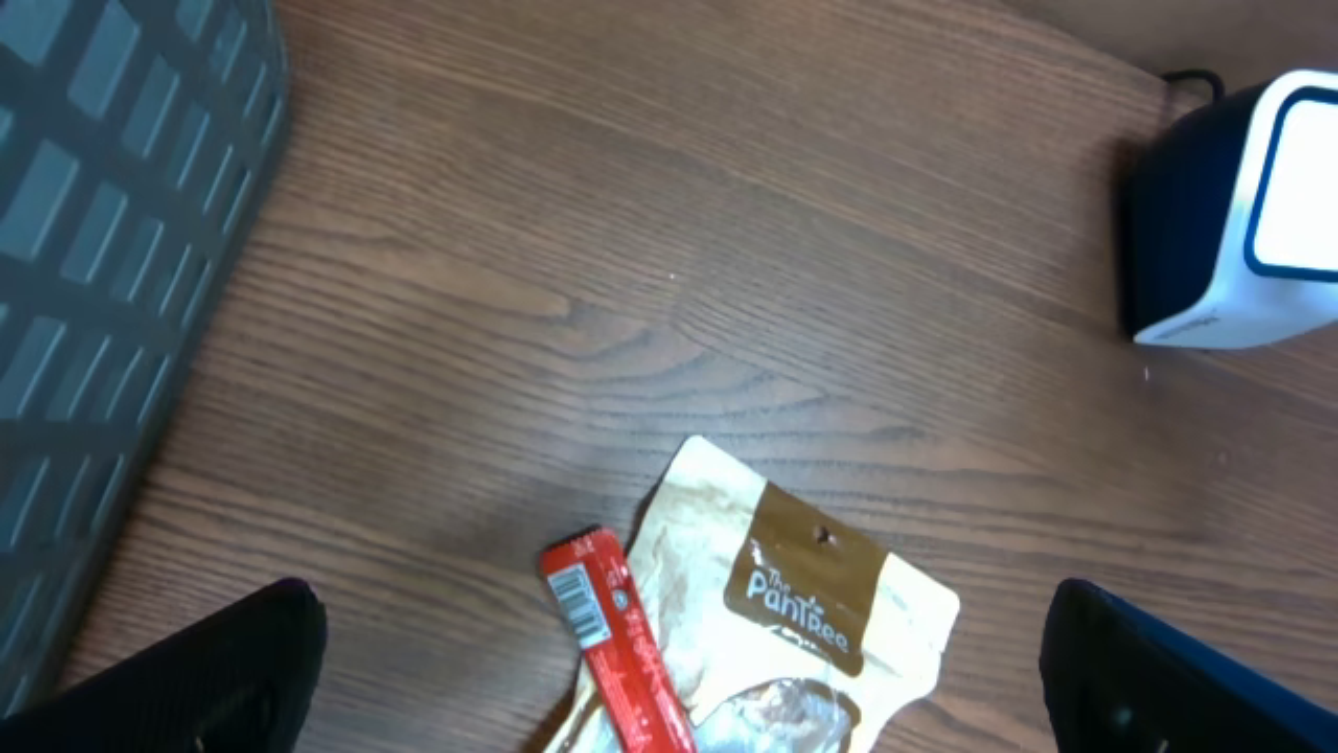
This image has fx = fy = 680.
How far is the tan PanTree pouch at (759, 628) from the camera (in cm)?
30.8
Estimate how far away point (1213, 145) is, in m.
0.322
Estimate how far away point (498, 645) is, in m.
0.288
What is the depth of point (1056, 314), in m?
0.369
